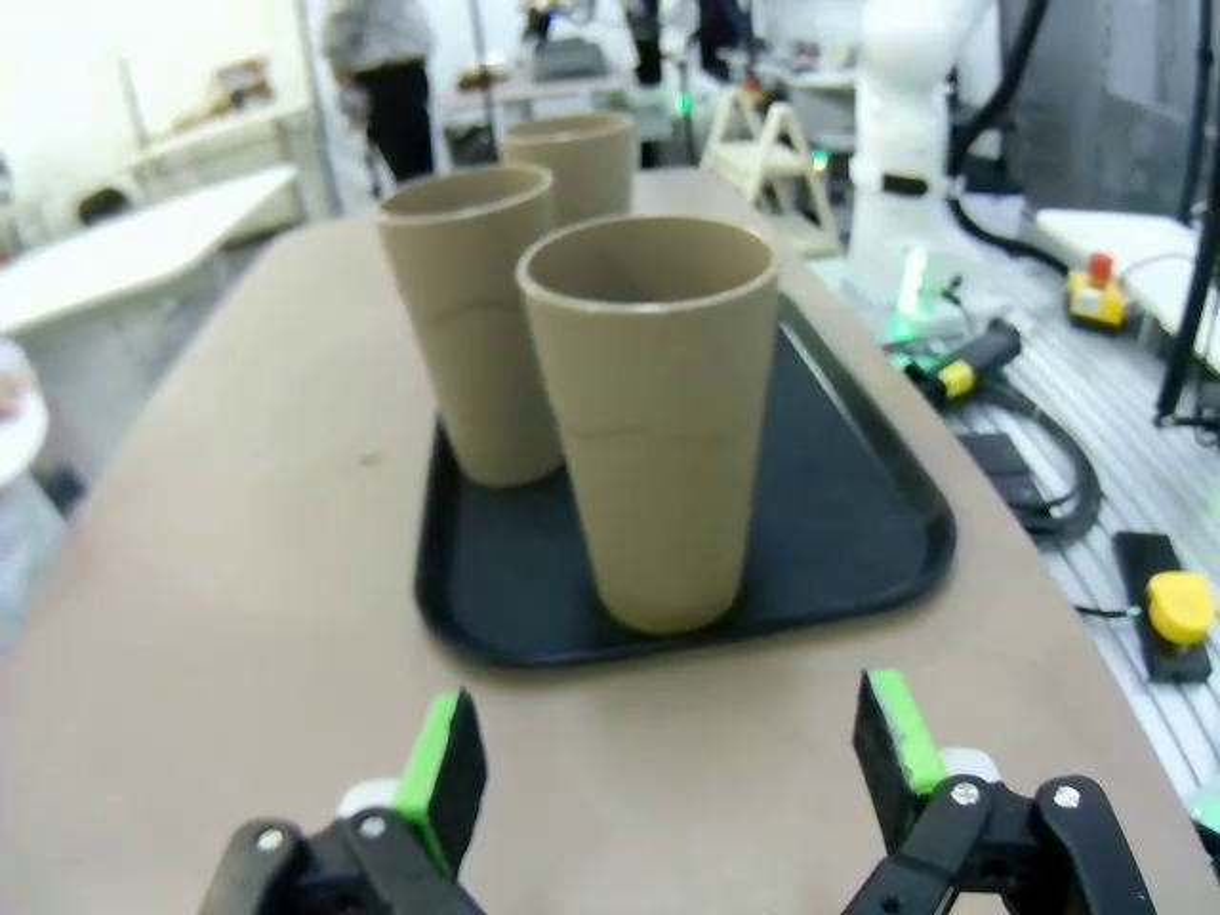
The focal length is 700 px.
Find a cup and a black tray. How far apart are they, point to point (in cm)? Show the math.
Cup: pixel (650, 309), depth ≈ 19.4 cm
Black tray: pixel (853, 534), depth ≈ 33.2 cm
Difference across the image ≈ 13.4 cm
Depth difference = 33.2 − 19.4 = 13.8 cm
Distance = √(difference across the image² + depth difference²) = √(13.4² + 13.8²) = 19.2 cm
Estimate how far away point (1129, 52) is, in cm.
221.7
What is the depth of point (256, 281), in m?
0.72
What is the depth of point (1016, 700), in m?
0.25
